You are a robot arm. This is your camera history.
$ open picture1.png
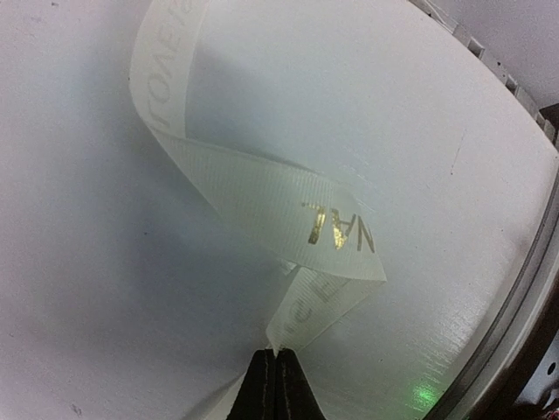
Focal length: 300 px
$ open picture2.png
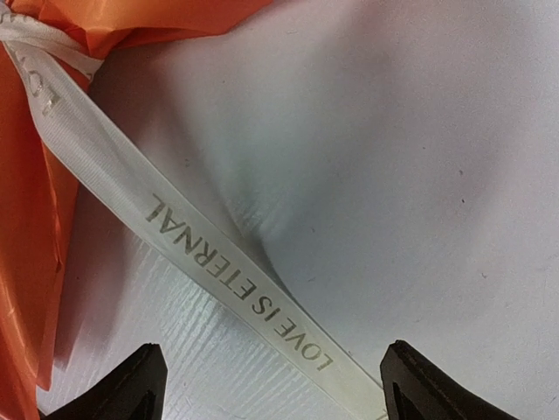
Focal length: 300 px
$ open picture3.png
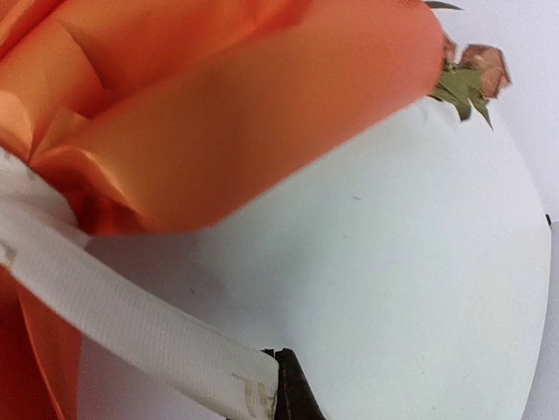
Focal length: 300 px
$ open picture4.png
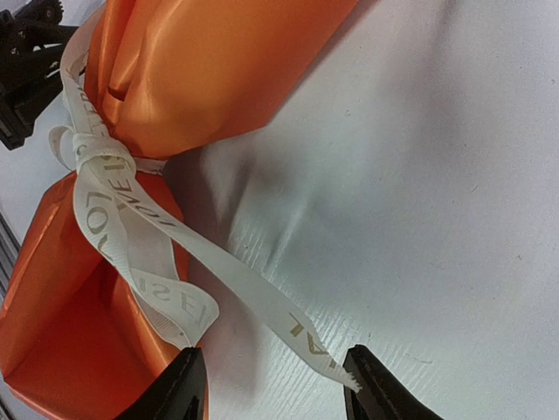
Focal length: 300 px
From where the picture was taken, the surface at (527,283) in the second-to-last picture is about 0.305 m away.
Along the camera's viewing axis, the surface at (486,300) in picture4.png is 0.123 m out.
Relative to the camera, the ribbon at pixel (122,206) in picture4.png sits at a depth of 0.102 m.
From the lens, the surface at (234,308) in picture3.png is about 0.122 m away.
